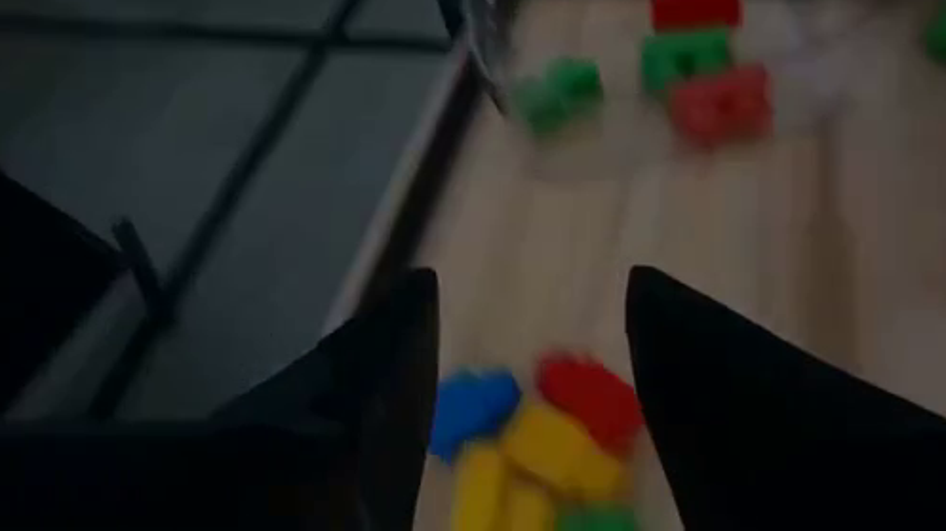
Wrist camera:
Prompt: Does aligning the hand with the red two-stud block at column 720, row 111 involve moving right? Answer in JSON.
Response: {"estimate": true}

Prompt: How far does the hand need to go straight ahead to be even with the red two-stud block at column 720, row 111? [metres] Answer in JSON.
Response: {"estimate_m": 0.317}

